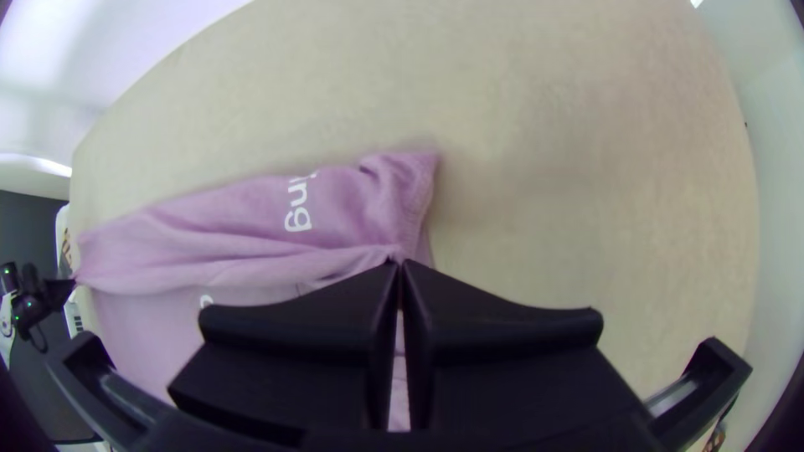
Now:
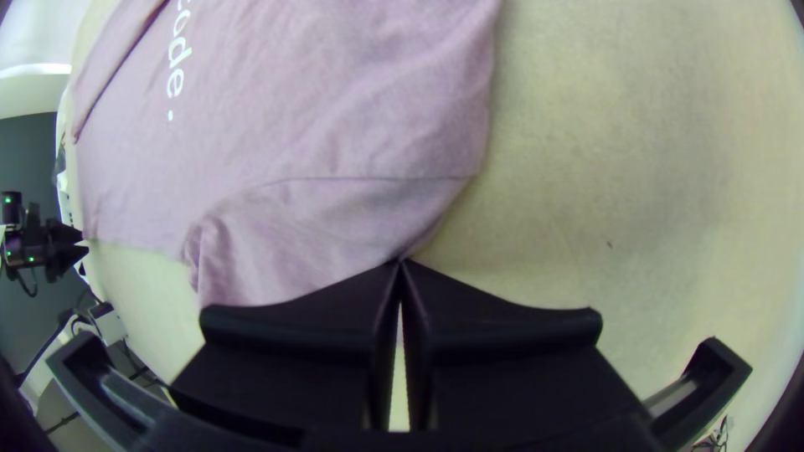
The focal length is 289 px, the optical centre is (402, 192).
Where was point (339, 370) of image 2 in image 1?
on the gripper
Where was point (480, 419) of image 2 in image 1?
on the gripper
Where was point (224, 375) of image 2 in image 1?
on the gripper
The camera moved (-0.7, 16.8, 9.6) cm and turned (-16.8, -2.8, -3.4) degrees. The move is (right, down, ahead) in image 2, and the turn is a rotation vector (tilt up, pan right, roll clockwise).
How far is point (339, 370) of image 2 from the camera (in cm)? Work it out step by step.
Same point in image 1: it moves with the camera, so can't triangulate
Estimated depth ≈ 4.0 cm
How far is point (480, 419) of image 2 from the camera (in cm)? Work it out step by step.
Same point in image 1: it moves with the camera, so can't triangulate
Estimated depth ≈ 3.0 cm
